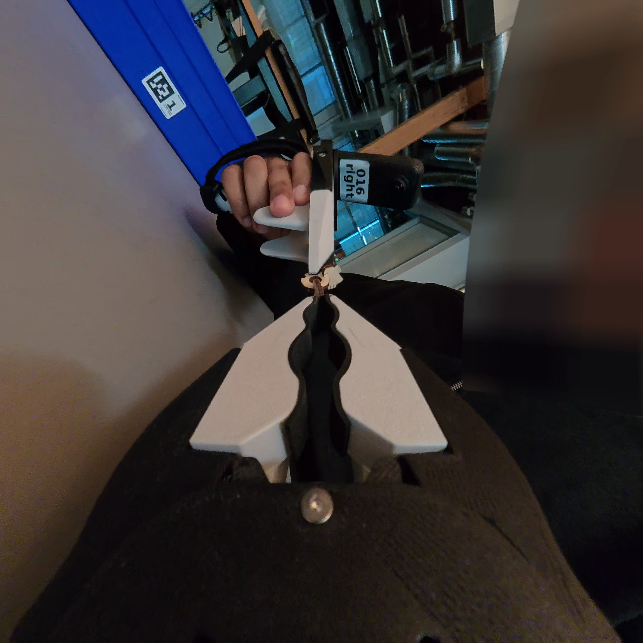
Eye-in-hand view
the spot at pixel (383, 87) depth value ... 389.7 centimeters
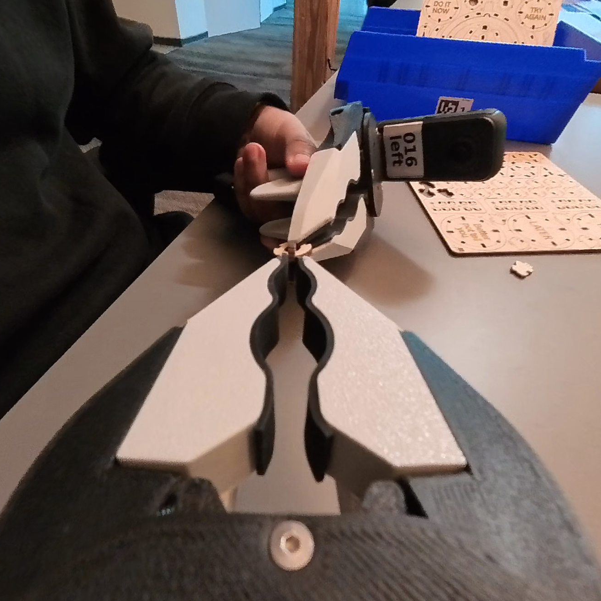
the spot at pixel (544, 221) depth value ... 33.6 centimeters
